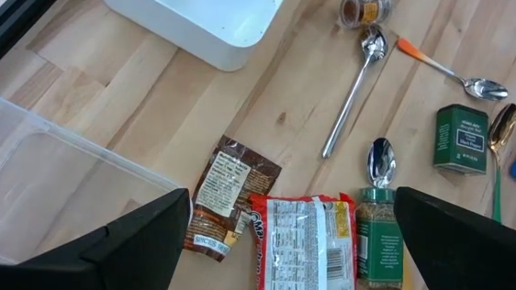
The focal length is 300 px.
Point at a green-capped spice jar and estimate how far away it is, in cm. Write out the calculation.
Pixel: (380, 247)
Opposite edges: (379, 188), (381, 289)
Apparent size = sqrt((381 - 379)^2 + (289 - 188)^2) = 101 px
Physical size: about 10.5 cm
Depth = focal length * physical size / apparent size = 300 * 10.5 / 101 = 31.2 cm
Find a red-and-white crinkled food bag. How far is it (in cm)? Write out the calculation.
Pixel: (303, 226)
Opposite edges: (257, 253), (355, 252)
Apparent size = sqrt((355 - 257)^2 + (253 - 252)^2) = 98 px
Physical size: about 10.5 cm
Depth = focal length * physical size / apparent size = 300 * 10.5 / 98 = 32.1 cm
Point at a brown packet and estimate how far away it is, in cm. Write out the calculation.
Pixel: (240, 173)
Opposite edges: (201, 253), (252, 150)
Apparent size = sqrt((252 - 201)^2 + (253 - 150)^2) = 115 px
Physical size: about 11.9 cm
Depth = focal length * physical size / apparent size = 300 * 11.9 / 115 = 31.0 cm
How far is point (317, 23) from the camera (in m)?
0.39
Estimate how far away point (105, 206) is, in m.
0.30
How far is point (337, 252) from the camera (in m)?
0.31
